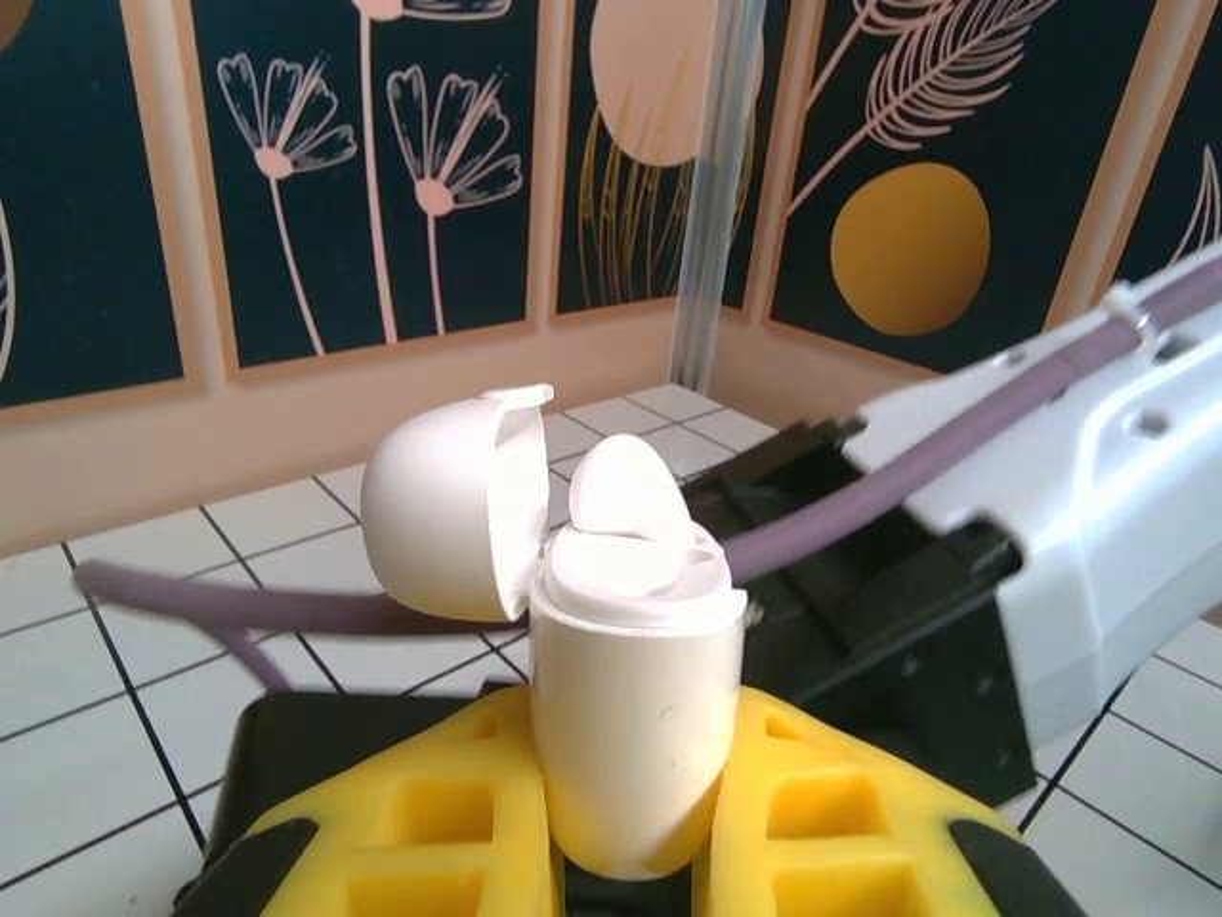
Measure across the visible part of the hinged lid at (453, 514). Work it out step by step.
Real span ≈ 2.1 cm
Edges: (450, 617), (458, 401)
Apparent span = √((458 - 450)² + (617 - 401)²) = 216 px
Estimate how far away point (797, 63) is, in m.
0.839
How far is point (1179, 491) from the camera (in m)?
0.129
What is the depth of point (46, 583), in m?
0.537
